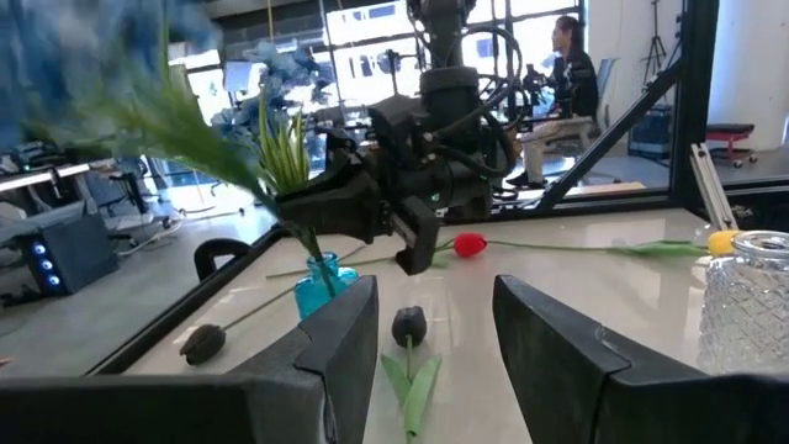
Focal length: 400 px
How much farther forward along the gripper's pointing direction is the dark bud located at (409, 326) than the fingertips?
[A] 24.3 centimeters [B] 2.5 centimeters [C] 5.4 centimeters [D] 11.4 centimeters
A

